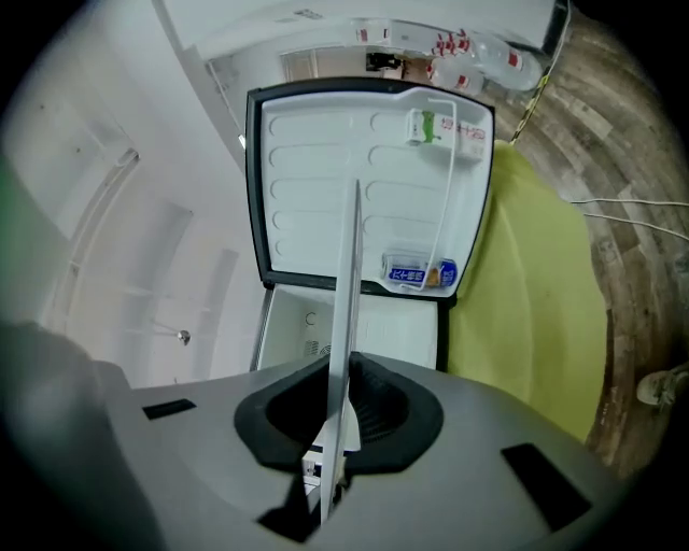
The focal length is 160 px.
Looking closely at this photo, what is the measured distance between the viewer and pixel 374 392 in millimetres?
75

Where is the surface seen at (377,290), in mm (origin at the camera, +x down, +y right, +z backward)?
(37, 72, -330)

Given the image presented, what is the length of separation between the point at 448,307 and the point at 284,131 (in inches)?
19.95

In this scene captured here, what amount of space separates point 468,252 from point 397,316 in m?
0.359

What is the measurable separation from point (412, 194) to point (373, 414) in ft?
0.944

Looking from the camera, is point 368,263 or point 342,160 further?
point 368,263

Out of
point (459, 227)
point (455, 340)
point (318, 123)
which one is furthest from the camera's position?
point (455, 340)

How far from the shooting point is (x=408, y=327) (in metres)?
0.500

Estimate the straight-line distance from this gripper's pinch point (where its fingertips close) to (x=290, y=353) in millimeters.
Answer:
476

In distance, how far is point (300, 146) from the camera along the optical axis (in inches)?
8.97

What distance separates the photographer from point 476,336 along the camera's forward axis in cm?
26.3

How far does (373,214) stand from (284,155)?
0.186 metres

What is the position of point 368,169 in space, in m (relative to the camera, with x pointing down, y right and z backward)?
(-0.165, 0.042, -0.234)

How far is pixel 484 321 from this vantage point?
0.814 ft

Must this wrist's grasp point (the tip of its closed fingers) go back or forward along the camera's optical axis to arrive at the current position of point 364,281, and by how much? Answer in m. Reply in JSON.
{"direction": "forward", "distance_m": 0.224}

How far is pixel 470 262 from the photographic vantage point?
0.305m

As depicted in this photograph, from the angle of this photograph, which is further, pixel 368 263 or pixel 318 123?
pixel 368 263

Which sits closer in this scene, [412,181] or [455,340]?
[412,181]

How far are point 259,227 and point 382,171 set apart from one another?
0.809 feet

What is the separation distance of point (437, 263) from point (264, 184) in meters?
0.341

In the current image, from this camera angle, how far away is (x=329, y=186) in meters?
0.257

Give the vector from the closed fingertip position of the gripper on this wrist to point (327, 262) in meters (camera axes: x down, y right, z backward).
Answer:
(-0.073, -0.023, -0.218)

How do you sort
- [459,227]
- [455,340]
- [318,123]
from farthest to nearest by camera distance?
[455,340], [459,227], [318,123]

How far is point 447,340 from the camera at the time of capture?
1.115 ft

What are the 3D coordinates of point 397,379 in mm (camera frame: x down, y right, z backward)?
(52, 27, -68)

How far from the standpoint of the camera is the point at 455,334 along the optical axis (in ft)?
1.079

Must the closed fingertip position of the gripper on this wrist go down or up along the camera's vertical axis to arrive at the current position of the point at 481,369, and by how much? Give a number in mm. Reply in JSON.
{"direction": "down", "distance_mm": 132}
